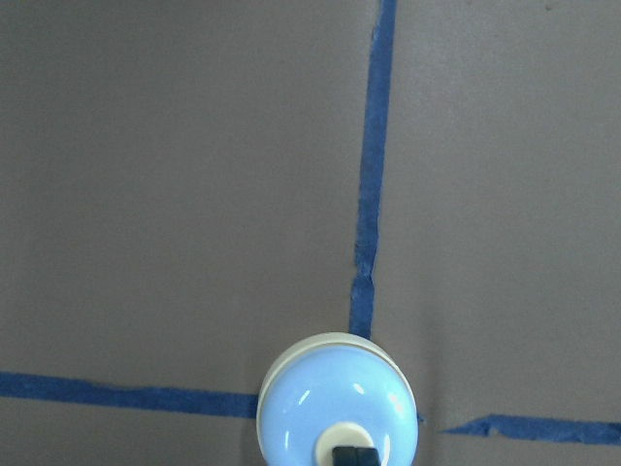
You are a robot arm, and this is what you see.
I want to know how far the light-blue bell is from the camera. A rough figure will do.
Roughly 154 mm.
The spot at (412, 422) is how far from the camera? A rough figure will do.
Looks like 163 mm.
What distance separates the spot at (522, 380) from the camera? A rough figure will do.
Somewhere near 194 mm.
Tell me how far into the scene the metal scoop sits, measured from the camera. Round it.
No metal scoop in view, so I can't say.
